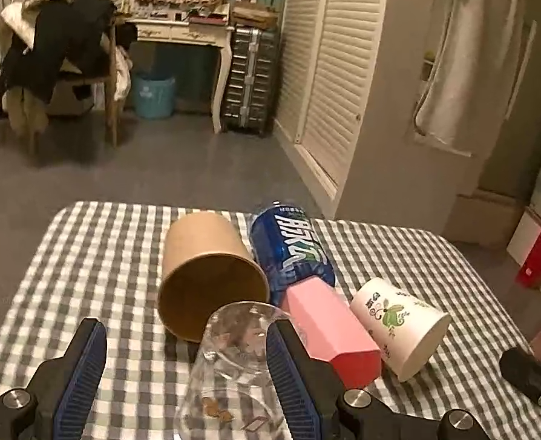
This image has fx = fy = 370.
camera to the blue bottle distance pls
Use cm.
roughly 33.0 cm
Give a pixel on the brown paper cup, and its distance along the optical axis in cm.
208,279, 34.5 cm
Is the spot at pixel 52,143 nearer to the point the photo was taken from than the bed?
I'd need a view that shows the bed, and this one doesn't.
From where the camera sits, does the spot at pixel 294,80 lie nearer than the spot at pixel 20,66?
no
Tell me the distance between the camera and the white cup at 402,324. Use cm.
roughly 29.0 cm
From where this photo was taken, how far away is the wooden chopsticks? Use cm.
I'd need a view that shows the wooden chopsticks, and this one doesn't.
